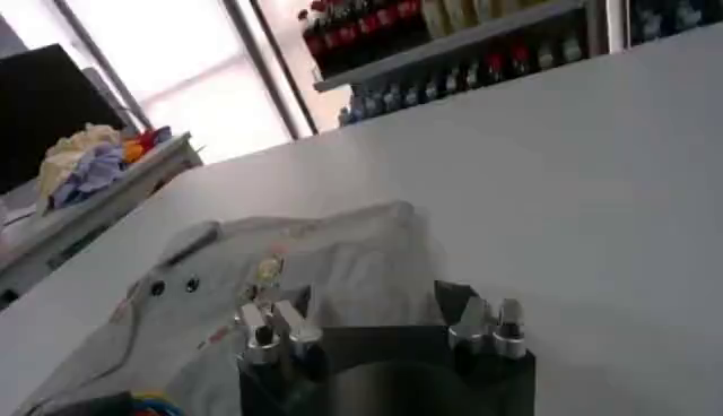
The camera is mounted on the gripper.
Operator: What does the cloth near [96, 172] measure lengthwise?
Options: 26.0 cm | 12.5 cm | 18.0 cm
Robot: 26.0 cm
